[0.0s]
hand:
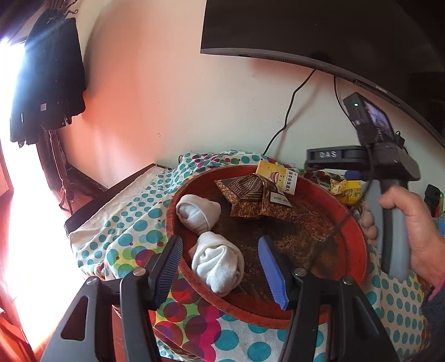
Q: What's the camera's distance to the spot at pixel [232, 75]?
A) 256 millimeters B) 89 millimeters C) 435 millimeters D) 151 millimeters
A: C) 435 millimeters
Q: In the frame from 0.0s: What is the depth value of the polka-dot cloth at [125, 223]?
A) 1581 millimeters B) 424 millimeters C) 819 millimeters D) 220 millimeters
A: B) 424 millimeters
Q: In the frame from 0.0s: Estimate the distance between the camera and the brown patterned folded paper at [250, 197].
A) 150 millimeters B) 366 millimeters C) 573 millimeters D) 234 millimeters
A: D) 234 millimeters
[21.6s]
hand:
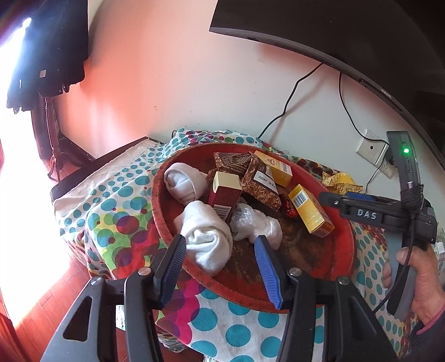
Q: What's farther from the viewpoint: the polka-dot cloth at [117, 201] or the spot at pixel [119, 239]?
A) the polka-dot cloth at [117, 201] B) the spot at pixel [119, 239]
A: A) the polka-dot cloth at [117, 201]
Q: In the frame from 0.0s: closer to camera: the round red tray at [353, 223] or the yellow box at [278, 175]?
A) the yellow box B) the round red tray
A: B) the round red tray
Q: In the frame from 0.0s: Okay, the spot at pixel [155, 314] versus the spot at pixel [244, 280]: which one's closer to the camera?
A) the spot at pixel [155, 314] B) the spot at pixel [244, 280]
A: A) the spot at pixel [155, 314]
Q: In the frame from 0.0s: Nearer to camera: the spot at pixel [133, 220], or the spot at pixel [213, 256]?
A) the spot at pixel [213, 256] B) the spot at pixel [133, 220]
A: A) the spot at pixel [213, 256]
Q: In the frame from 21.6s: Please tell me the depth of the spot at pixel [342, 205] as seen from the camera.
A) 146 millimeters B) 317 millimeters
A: A) 146 millimeters
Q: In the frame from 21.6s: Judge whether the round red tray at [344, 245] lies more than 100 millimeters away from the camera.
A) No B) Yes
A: B) Yes
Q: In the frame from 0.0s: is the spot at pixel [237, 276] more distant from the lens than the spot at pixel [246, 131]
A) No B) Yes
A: A) No
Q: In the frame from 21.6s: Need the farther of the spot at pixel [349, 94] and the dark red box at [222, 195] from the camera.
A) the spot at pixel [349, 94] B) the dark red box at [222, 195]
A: A) the spot at pixel [349, 94]
